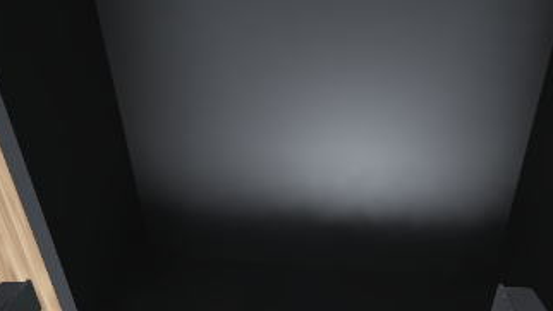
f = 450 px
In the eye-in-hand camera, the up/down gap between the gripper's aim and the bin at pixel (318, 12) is 2.8 cm up.
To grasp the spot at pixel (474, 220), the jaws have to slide right.
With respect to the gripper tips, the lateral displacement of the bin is 0.9 cm right.
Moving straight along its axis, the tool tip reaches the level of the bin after 13.4 cm.
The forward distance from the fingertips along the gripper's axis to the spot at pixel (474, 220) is 12.8 cm.
